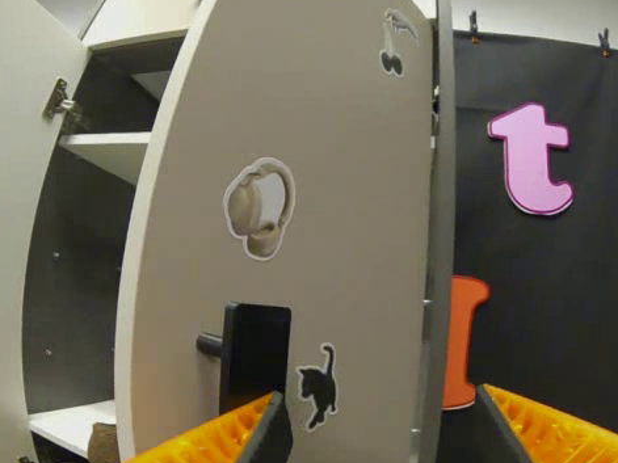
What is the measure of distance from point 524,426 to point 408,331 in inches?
7.89

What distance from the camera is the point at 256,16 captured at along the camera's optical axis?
0.18 metres

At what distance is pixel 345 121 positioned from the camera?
24.5 centimetres

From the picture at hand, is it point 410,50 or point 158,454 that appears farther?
point 410,50

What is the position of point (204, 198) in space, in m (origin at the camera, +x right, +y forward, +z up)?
(-0.043, 0.165, 0.014)

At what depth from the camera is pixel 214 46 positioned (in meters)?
0.17

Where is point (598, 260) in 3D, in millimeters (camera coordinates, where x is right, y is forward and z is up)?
(518, 624, -72)

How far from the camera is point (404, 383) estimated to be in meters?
0.30

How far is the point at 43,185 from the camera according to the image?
1.518 ft

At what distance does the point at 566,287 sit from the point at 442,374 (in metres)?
0.48

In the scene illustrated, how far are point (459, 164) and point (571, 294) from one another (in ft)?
1.13

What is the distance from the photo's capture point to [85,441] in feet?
1.39

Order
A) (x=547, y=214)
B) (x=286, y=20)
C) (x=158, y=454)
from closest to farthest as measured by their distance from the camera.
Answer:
(x=158, y=454)
(x=286, y=20)
(x=547, y=214)

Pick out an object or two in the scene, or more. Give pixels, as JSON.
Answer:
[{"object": "black handle", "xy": [255, 356]}]

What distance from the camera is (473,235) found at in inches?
27.44

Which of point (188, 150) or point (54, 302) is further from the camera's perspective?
point (54, 302)

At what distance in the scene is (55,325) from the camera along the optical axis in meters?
0.51

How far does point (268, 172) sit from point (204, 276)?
0.211ft
